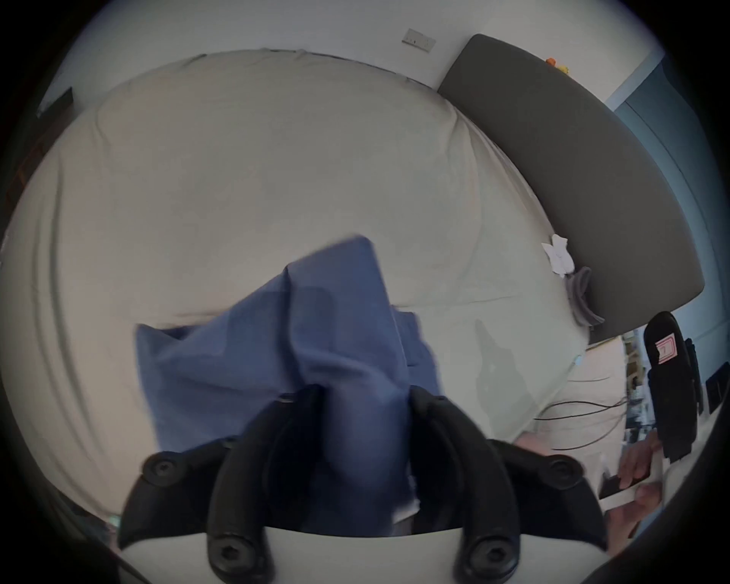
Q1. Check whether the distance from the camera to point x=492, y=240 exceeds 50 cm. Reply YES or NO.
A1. NO

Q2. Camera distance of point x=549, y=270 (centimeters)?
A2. 41 cm

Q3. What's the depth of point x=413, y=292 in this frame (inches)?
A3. 9 in

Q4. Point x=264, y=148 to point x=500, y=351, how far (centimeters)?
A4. 44 cm

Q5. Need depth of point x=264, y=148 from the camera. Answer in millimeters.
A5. 241 mm

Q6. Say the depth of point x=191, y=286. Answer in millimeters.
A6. 154 mm

